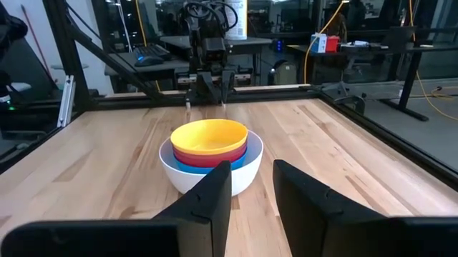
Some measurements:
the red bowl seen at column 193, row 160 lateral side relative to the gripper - left
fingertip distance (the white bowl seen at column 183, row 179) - 21.5cm
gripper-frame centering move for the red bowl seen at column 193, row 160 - 6.4cm left; 9.7cm down
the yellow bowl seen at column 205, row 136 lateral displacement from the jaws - 5.8cm left
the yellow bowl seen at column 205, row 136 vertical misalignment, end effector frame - 10.1cm down
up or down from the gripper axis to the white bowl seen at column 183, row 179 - down
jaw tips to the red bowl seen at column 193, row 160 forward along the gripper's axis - 18.7cm
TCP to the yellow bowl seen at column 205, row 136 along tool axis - 28.2cm
